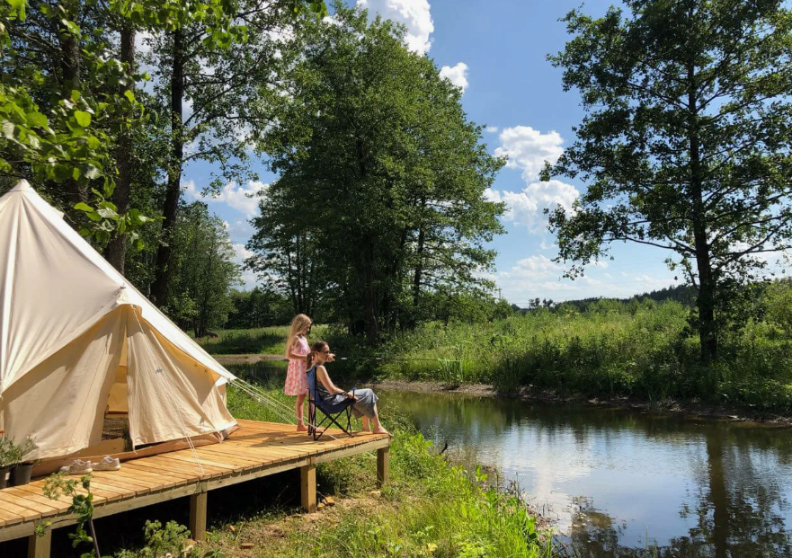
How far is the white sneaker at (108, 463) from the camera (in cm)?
540.2
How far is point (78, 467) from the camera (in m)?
5.262
